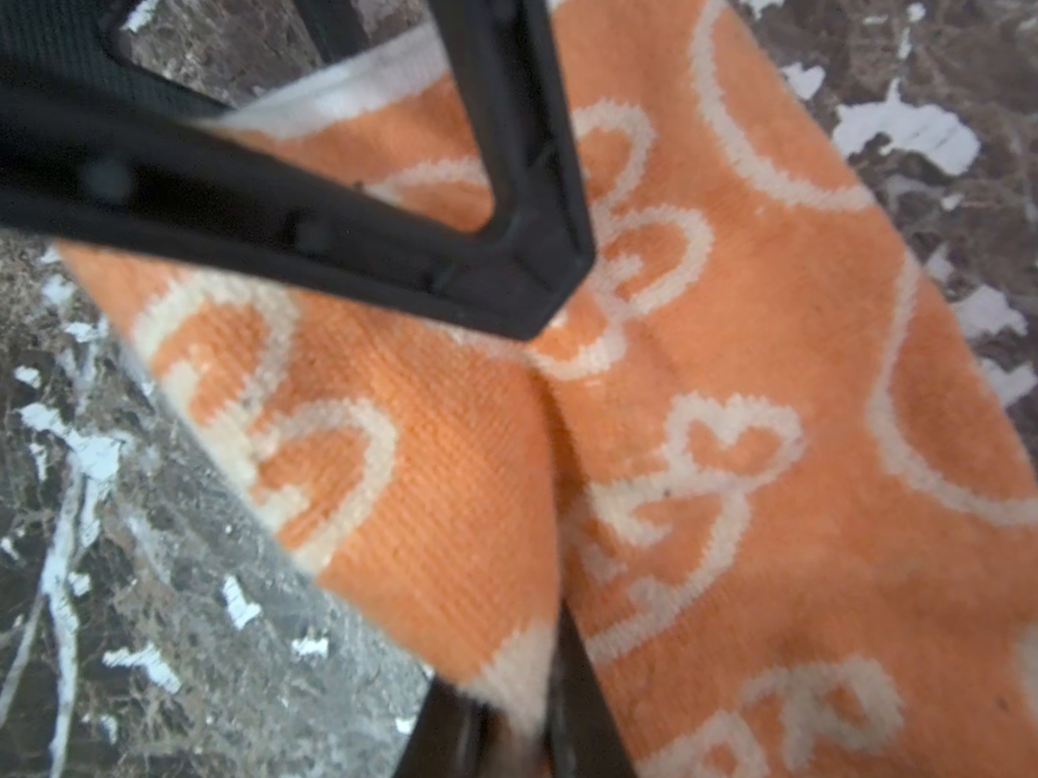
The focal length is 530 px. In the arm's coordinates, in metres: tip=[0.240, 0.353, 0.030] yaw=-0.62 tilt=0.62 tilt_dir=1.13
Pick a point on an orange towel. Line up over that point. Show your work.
Orange towel: pixel (780, 424)
Where the gripper would land: (505, 625)
Gap right in the picture ≈ 0.051 m
Gap up in the picture ≈ 0.033 m
Picture right, in the arm's axes = (cos(yaw), sin(yaw)) = (cos(-0.62), sin(-0.62)) = (0.814, -0.581)
Picture up, in the arm's axes = (-sin(yaw), cos(yaw)) = (0.581, 0.814)
Move = gap right × picture right + gap up × picture up = 0.051 × (0.814, -0.581) + 0.033 × (0.581, 0.814) = (0.061, -0.003) m
New position = tip + move = (0.240, 0.353) + (0.061, -0.003) = (0.301, 0.350) m
Distance to move = √(0.061² + (-0.003)²) = 0.061 m
Lined up before moving (within 0.02 m)? 0.061 ≥ 0.02, so no
